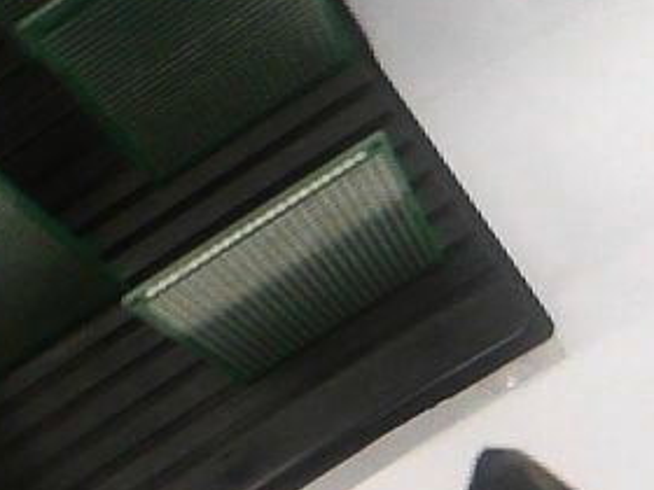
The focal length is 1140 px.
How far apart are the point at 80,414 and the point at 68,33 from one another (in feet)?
0.35

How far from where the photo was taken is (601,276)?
1.068ft

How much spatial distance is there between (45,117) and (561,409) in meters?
0.16

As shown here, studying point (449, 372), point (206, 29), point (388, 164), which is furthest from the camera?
point (449, 372)

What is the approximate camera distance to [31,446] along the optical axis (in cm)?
29.5

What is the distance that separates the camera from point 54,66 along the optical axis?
242mm

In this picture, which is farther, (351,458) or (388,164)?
(351,458)

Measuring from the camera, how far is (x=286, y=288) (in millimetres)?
259

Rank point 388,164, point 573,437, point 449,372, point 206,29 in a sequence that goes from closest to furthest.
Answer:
point 388,164 < point 206,29 < point 449,372 < point 573,437

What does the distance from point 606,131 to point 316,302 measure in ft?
0.35

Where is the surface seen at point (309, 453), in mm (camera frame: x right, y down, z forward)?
(-4, 53, 290)

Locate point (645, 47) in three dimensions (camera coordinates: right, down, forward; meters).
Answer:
(0.088, -0.055, 0.335)

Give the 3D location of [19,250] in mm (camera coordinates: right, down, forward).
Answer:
(-71, 1, 258)

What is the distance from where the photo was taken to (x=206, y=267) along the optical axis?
229 mm

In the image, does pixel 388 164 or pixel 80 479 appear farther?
pixel 80 479

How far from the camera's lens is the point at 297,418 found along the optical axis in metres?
0.29

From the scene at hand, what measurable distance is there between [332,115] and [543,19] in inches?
3.04

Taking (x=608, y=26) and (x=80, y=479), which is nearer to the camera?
(x=80, y=479)

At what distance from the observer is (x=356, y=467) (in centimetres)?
31.7

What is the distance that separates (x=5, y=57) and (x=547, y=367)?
171 millimetres

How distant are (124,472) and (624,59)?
0.588 ft

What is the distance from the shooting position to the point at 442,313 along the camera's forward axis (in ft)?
0.95

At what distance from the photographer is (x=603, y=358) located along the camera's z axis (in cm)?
32.2
